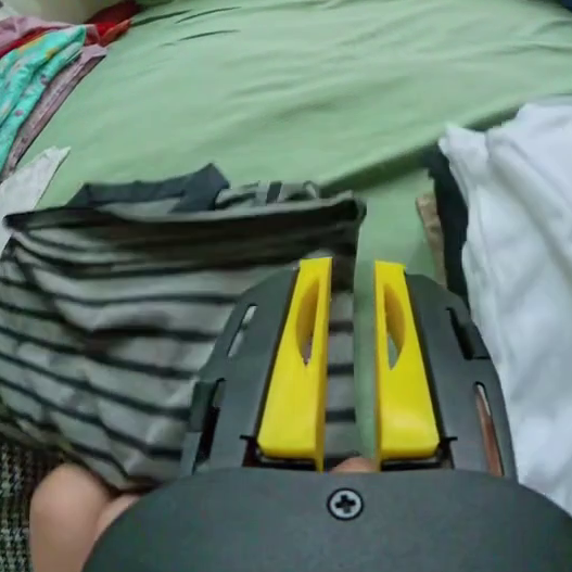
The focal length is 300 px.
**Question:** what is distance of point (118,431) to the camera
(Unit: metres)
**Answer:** 0.244 metres.

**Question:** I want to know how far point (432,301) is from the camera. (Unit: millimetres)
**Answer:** 88 millimetres.

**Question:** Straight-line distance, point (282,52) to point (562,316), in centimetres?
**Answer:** 54.9 centimetres.

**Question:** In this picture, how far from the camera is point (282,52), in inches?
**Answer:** 17.0 inches.

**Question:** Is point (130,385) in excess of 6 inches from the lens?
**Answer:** Yes.

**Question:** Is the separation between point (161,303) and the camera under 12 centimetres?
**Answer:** No.

